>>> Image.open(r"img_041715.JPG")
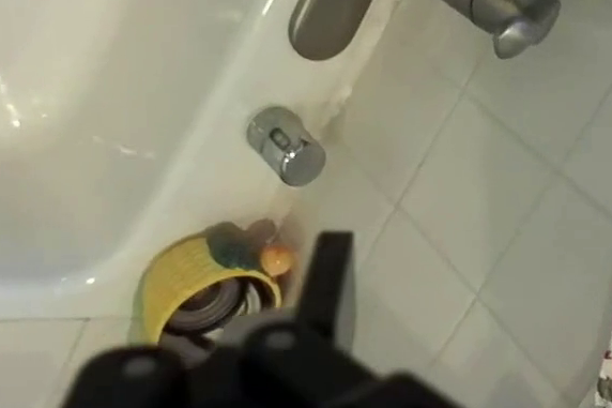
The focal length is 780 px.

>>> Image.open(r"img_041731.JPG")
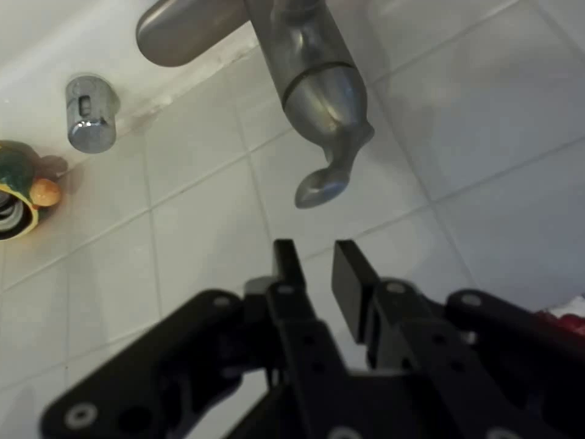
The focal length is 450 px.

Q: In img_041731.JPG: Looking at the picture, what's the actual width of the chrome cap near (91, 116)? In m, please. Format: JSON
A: {"result_m": 0.046}
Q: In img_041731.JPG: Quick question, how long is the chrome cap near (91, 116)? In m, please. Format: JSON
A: {"result_m": 0.077}
